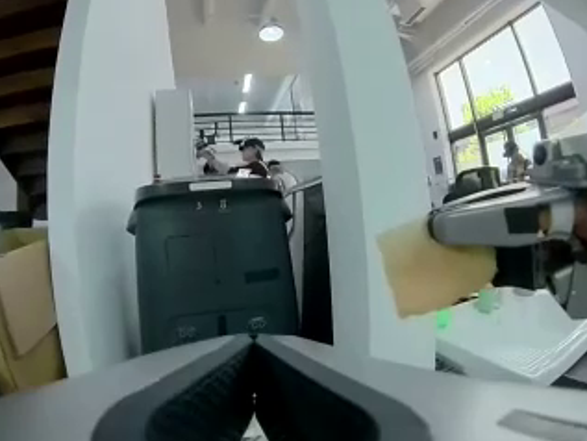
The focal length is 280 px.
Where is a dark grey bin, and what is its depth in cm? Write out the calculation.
Position in the image: (213, 262)
Edges: (136, 268), (289, 250)
Apparent size = √((289 − 136)² + (268 − 250)²) = 154 px
Real size ≈ 52.8 cm
Distance from the camera = focal length × real size / apparent size = 280 × 52.8 / 154 = 96.0 cm
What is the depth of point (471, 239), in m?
0.168
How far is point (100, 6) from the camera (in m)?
0.921
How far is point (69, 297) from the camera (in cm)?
73.4
